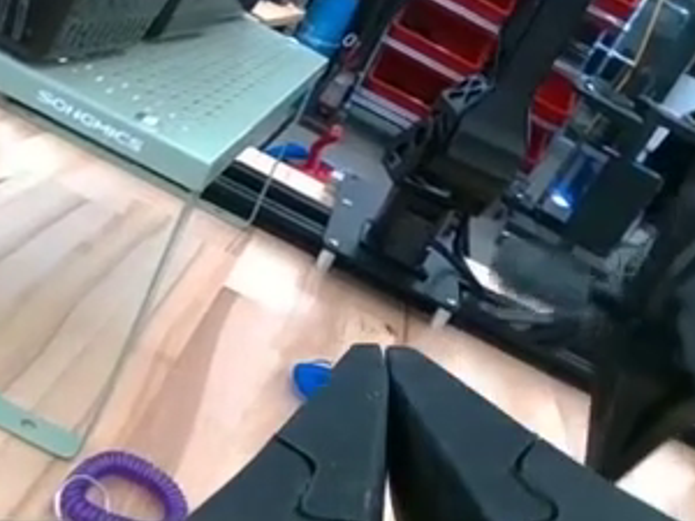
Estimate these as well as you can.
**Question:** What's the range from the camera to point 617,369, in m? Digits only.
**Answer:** 0.352

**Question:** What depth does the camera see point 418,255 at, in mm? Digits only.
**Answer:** 627

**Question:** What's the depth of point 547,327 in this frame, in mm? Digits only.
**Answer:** 646

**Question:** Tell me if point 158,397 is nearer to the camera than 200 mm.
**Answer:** Nope

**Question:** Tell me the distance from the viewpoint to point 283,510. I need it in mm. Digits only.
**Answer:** 61

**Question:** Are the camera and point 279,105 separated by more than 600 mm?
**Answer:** Nope

